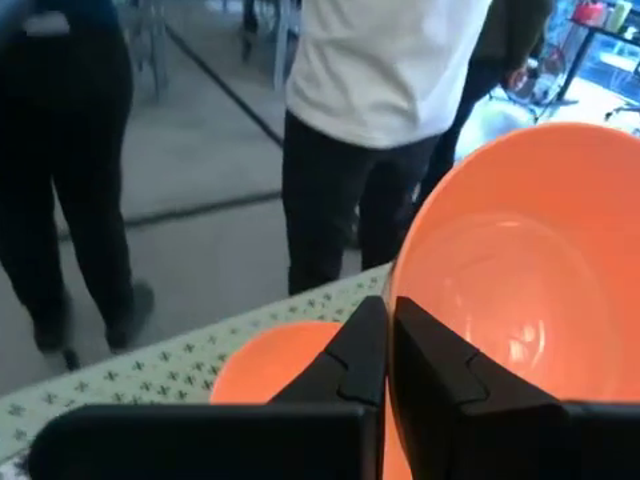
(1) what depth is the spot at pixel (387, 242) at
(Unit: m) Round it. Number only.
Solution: 1.1
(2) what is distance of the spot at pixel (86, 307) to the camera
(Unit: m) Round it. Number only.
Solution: 1.4
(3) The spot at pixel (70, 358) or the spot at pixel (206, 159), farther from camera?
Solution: spot at pixel (206, 159)
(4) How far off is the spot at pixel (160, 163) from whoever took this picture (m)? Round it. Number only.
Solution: 2.1
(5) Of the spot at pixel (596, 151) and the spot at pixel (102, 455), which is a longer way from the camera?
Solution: spot at pixel (596, 151)
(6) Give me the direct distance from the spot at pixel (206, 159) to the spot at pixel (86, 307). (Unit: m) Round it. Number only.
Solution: 1.1
